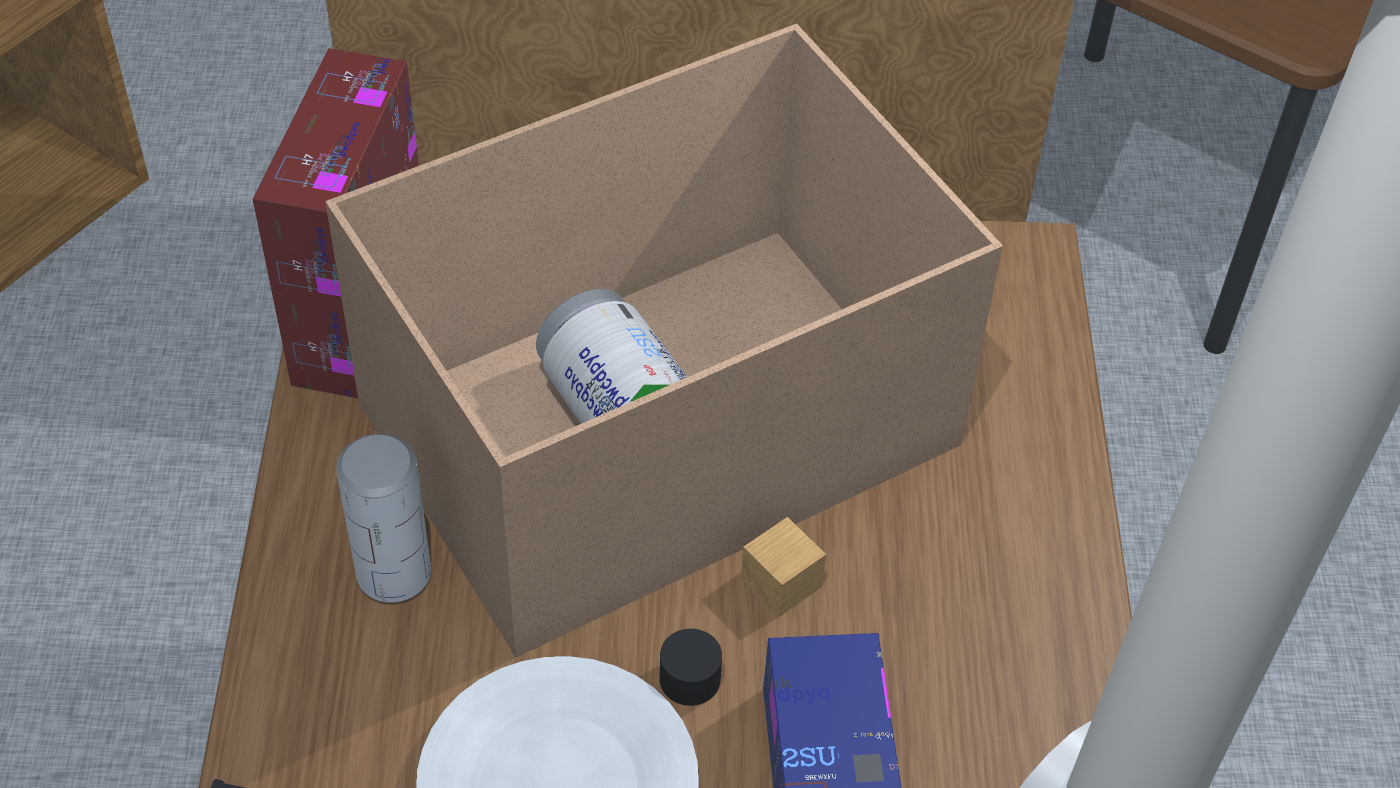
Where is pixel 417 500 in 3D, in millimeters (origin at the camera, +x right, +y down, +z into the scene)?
(-191, 72, 1351)

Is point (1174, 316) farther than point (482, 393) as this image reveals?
Yes

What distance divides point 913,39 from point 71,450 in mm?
1122

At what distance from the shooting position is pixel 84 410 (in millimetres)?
2351

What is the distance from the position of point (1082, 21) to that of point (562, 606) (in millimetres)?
1734

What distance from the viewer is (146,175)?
2.585m

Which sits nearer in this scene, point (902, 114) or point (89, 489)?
point (902, 114)

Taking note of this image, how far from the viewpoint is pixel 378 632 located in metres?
1.402

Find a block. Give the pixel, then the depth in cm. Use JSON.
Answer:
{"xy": [783, 566], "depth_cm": 139.7}

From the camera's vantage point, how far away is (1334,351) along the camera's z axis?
0.768 meters

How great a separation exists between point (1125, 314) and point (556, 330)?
118.7 cm

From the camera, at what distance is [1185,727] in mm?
971

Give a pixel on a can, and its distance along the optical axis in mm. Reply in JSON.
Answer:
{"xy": [384, 517], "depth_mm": 1334}

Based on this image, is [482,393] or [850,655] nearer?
[850,655]

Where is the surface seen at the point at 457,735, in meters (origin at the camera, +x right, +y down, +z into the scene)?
(-0.162, 0.228, 1.338)

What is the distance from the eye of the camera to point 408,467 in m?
1.327

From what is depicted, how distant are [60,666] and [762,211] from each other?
99.4 cm

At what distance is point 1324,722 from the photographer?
6.991 ft

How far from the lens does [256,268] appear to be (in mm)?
2500
